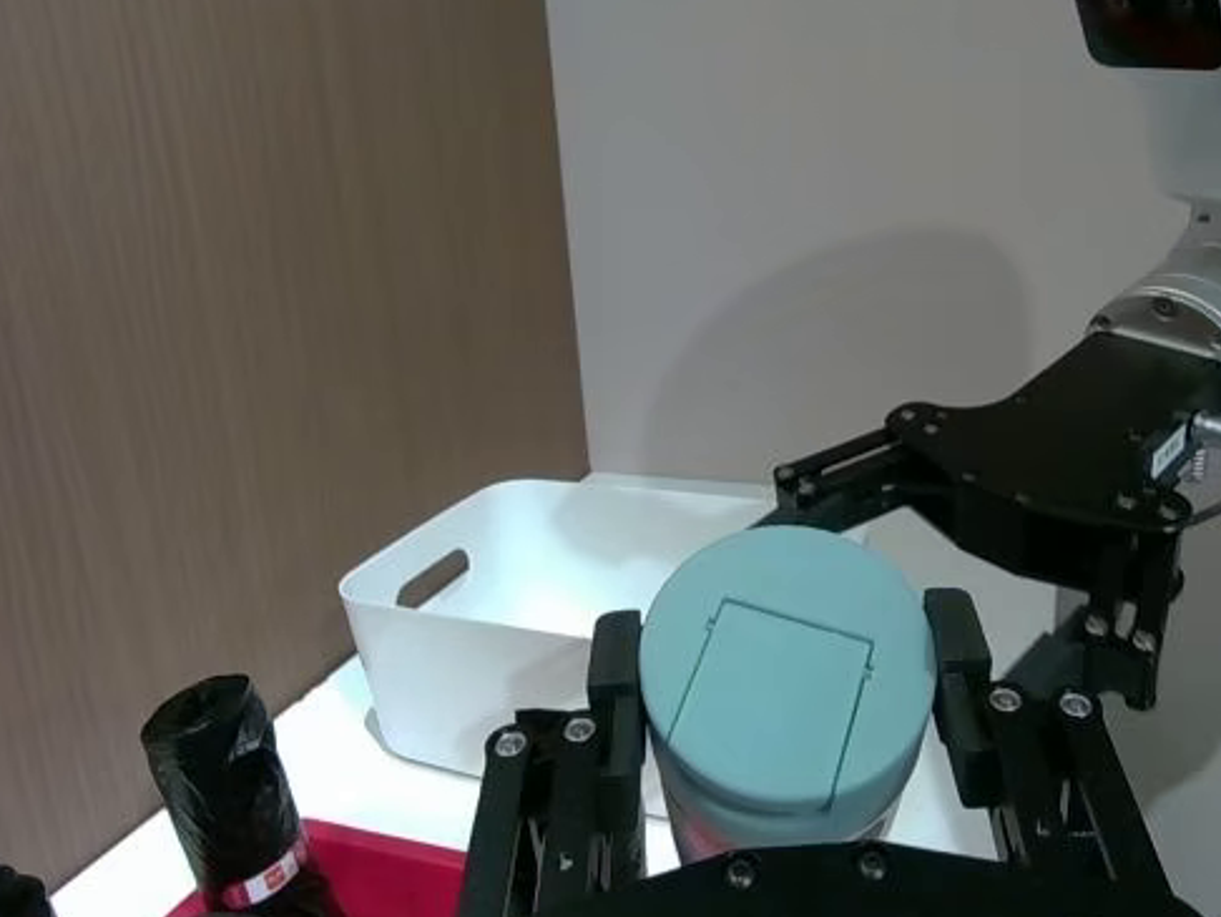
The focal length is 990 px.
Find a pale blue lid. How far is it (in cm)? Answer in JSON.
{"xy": [782, 692], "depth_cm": 16.1}
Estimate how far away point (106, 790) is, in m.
0.543
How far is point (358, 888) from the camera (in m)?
0.441
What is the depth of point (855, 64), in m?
0.879
